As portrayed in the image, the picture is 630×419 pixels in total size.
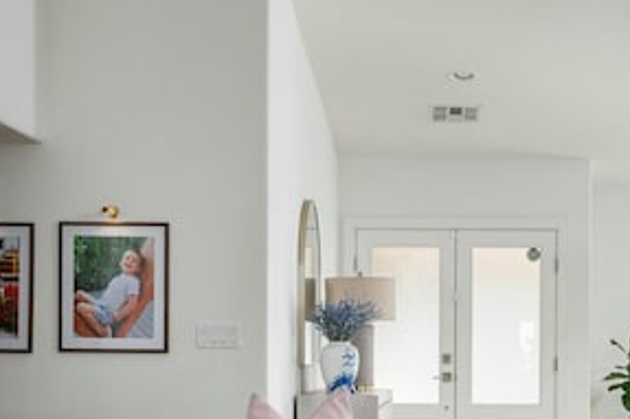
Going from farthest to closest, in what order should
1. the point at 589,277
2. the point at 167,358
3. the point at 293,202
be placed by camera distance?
the point at 589,277
the point at 293,202
the point at 167,358

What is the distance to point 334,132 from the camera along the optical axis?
859cm

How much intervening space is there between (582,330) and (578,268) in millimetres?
448

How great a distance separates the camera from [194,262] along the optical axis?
5496mm

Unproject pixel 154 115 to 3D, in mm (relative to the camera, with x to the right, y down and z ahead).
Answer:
(-690, -406, 5553)

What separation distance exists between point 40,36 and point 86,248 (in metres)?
0.93

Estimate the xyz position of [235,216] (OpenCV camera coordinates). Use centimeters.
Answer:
(-34, 3, 548)

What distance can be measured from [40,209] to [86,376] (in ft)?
2.46

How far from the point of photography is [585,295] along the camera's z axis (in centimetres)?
875

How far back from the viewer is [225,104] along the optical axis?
18.2 ft

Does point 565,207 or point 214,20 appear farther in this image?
point 565,207

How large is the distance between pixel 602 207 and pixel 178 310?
4957 mm

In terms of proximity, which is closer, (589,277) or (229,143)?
(229,143)

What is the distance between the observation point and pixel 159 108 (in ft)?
18.2

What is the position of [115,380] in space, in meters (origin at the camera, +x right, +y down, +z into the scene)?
(-0.87, 0.75, 5.48)

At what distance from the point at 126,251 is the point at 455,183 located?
3.97 m

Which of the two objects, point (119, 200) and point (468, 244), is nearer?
point (119, 200)

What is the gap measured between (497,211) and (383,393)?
249 cm

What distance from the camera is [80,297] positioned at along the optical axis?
18.1ft

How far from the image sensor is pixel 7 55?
5.19m

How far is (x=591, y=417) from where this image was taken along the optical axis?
30.1 feet

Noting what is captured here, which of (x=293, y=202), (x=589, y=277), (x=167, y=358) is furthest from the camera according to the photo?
(x=589, y=277)

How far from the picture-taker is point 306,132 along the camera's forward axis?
23.2 feet
